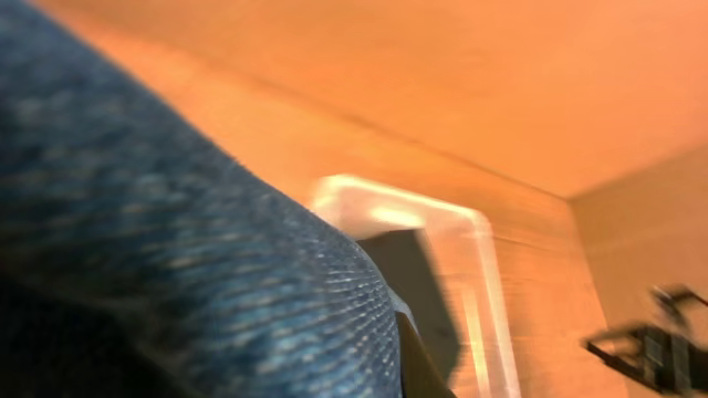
The point at (365, 185) or the point at (295, 167): which one is farther away from the camera?
The point at (295, 167)

Figure out whether the point at (589, 377) or the point at (669, 43) is nearer the camera.
The point at (669, 43)

Please compute the straight-line distance between the point at (669, 43) and the point at (365, 185).
~529 mm

Measure the straight-line distance from the point at (643, 337) to the point at (656, 163).
~685 mm

Work out how far the point at (643, 337) is from the camera's viewpoint.
~438 mm

What's the front-to-back distance from the point at (357, 194) to the point at (656, 163), relative to the camera?
~476 mm

